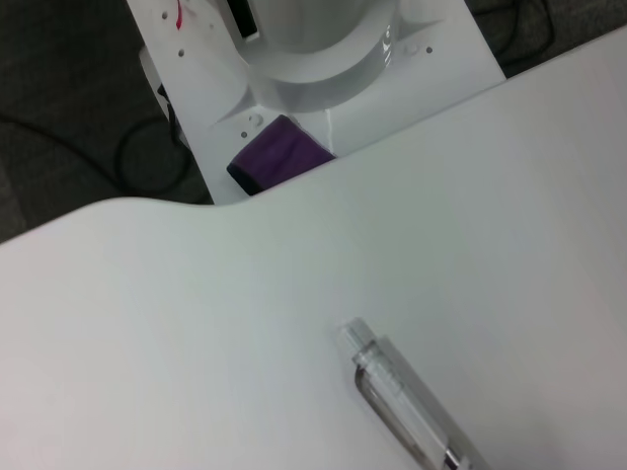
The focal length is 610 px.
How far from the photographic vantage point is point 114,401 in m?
0.238

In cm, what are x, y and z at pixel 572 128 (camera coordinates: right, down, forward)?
(10.1, -4.2, 23.9)

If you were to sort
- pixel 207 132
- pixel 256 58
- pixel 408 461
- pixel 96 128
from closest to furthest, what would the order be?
pixel 408 461, pixel 256 58, pixel 207 132, pixel 96 128

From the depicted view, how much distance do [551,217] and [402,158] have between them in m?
0.061

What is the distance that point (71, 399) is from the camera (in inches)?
9.46

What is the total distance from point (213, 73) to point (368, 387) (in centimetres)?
64.1

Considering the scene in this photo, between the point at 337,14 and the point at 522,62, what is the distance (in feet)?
1.744

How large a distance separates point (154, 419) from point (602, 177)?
19.4 centimetres

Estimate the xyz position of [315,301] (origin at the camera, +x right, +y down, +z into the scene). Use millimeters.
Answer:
(1, 26, 237)

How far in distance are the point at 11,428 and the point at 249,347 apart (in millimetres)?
97

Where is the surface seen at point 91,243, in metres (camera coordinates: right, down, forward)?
(-0.090, 0.003, 0.251)

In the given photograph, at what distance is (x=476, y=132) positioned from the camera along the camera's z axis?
242 mm

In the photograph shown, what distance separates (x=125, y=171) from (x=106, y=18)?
0.292 metres

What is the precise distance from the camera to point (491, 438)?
0.223 metres

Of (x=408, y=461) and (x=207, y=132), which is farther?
(x=207, y=132)

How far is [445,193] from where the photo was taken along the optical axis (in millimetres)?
240

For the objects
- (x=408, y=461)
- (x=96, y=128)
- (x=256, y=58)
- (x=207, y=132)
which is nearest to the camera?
(x=408, y=461)

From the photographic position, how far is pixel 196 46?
0.804 metres

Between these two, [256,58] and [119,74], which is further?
[119,74]

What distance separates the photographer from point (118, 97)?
3.630 ft

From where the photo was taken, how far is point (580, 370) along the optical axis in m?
0.224

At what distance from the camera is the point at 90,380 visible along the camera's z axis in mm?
241

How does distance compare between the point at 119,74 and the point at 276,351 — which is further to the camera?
the point at 119,74
